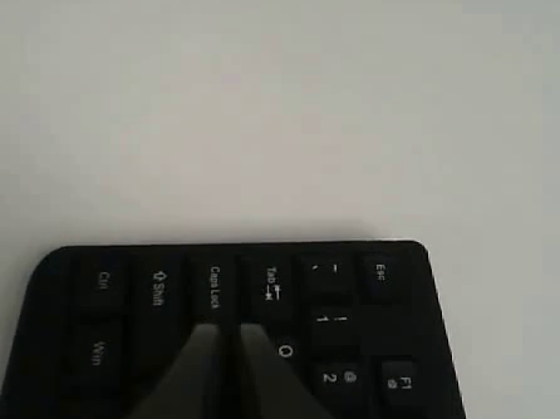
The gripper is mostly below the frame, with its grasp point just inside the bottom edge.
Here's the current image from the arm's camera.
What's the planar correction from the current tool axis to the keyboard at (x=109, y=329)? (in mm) It's 35 millimetres left and 24 millimetres down.
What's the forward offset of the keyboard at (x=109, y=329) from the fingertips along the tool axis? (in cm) 7.0 centimetres more.
